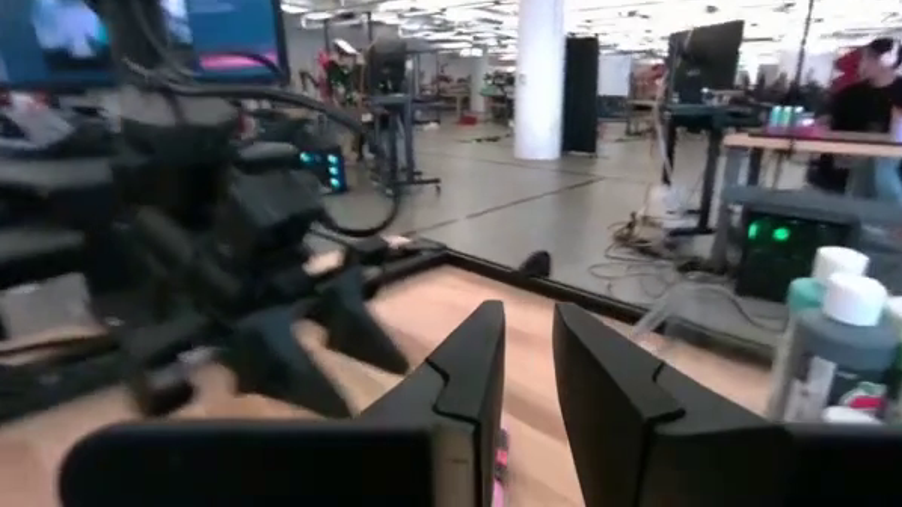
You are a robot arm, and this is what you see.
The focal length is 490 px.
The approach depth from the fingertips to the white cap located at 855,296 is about 6 inches.
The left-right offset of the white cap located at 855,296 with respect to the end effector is 8 inches to the right.
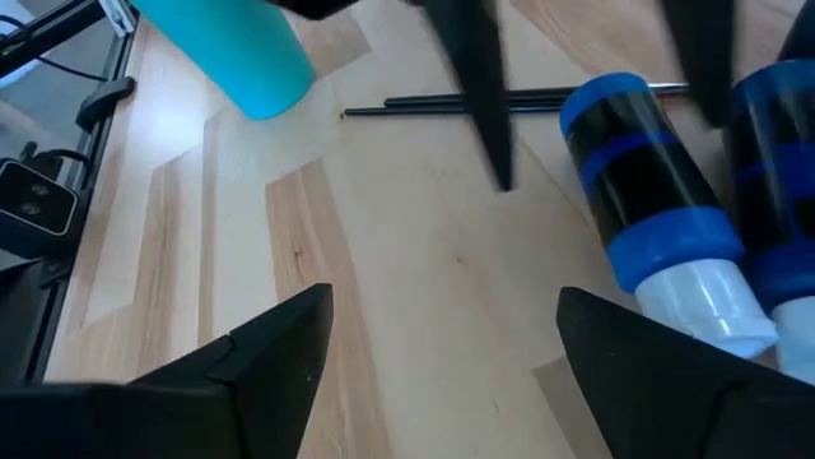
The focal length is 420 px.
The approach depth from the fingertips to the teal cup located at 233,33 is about 6 inches.
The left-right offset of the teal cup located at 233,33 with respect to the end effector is 4 inches to the left.
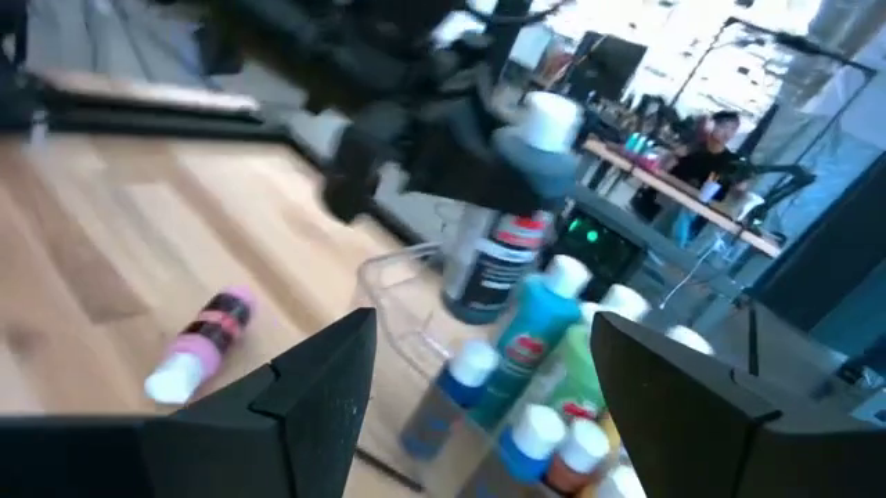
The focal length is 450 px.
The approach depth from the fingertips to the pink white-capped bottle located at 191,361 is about 6 inches.
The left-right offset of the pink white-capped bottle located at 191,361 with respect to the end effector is 7 inches to the left.
